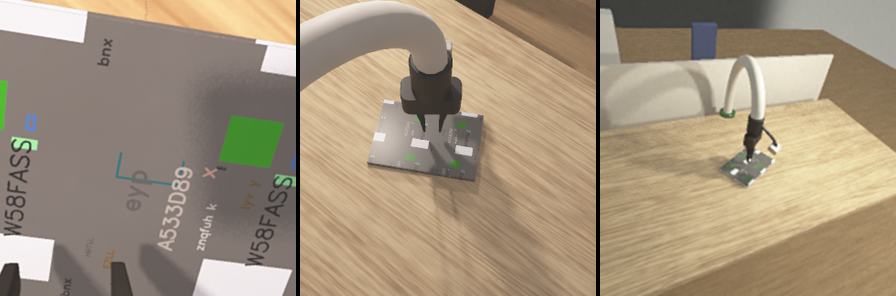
[request] which one is more distant the spot at 277,238 or the spot at 166,62
[reply] The spot at 277,238.
[request] which one is more distant the spot at 210,273 or the spot at 80,156
[reply] The spot at 210,273.
[request] How far is it from the book at 68,177 over to the spot at 210,273? Give it in millimeters.
[reply] 68 mm.
[request] Let me check the distance from the spot at 166,62 to the spot at 124,167. Give it in millimeters.
[reply] 38 mm.
[request] Determine the distance from the spot at 203,162 to the spot at 169,39. Give it in millimeters.
[reply] 44 mm.
[request] Can you estimate how far the spot at 277,238 is from the spot at 80,156? Give it in millimeters.
[reply] 81 mm.
[request] What's the depth of the book at 68,177 in this frame? Give it in millimeters.
[reply] 159 mm.
